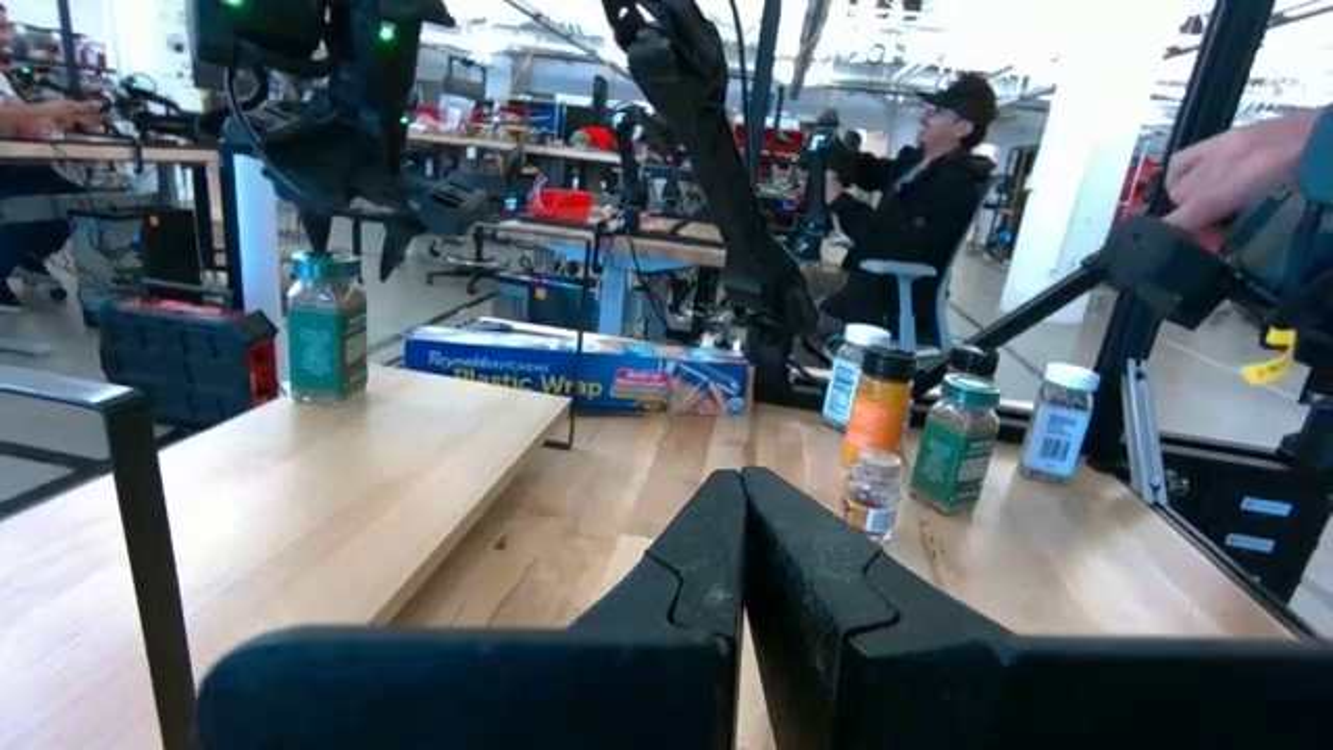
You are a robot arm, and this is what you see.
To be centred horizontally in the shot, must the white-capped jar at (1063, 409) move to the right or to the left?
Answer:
Left.
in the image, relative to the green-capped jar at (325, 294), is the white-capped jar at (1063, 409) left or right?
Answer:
Right.
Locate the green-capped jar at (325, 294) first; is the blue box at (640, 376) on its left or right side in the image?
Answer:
Right.
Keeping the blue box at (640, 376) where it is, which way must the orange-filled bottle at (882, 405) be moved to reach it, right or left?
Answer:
Left.
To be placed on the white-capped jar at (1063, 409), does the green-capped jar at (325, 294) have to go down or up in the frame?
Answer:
Down.
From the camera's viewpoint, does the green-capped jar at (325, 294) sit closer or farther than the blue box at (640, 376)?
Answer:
Closer.
